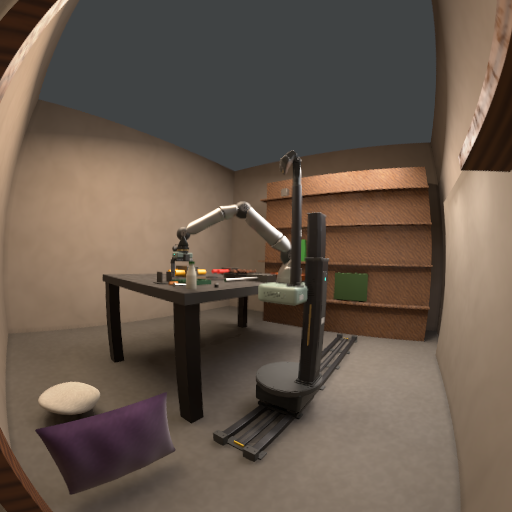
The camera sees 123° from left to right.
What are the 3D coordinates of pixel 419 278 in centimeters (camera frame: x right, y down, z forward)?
(198.3, 27.3, 241.2)

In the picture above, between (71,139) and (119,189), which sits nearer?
(71,139)

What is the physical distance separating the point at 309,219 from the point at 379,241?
6.350 ft

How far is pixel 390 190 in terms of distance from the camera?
260.4 cm

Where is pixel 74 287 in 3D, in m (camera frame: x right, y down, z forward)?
(-2.257, 0.392, 2.348)

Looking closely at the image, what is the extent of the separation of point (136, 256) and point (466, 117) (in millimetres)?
4003

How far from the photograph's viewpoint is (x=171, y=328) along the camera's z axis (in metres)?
2.946

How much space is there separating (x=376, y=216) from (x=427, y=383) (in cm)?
206.8

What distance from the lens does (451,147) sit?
5.415 ft

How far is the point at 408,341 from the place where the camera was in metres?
2.394

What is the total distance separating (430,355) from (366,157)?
9.877 feet

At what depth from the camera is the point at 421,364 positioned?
1.719 metres

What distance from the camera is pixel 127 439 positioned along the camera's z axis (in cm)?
56.9

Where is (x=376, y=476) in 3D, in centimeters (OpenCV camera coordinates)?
(53.3, 97.5, 63.1)

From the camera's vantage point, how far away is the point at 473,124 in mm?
339

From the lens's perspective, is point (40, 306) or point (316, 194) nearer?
point (40, 306)

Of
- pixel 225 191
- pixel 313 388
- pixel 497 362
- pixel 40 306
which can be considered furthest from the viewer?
pixel 225 191

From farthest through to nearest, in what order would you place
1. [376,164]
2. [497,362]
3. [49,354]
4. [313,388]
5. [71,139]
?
1. [376,164]
2. [71,139]
3. [49,354]
4. [313,388]
5. [497,362]

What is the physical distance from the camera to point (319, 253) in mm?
1236

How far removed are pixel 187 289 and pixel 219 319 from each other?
8.404 ft

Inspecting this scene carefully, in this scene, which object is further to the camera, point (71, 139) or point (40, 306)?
point (71, 139)

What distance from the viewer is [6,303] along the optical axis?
1573mm

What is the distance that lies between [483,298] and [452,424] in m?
0.777
